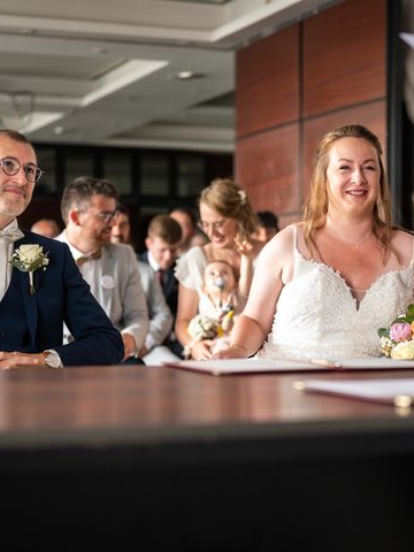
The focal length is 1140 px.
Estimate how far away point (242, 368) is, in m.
2.465
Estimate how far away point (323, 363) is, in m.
2.520
